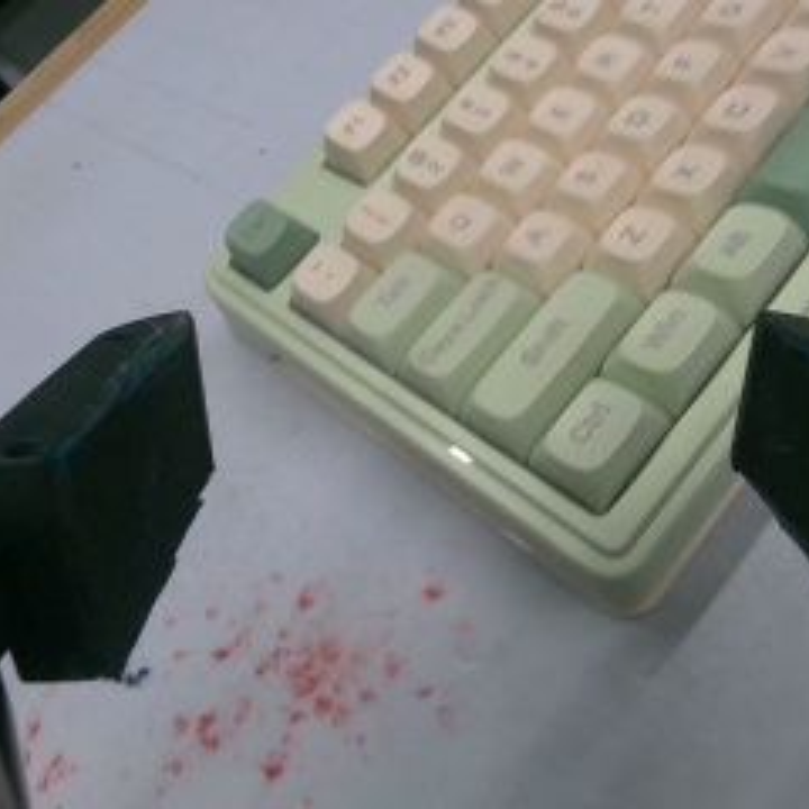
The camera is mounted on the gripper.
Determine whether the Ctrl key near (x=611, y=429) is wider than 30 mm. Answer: No.
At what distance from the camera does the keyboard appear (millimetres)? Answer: Around 161 mm.
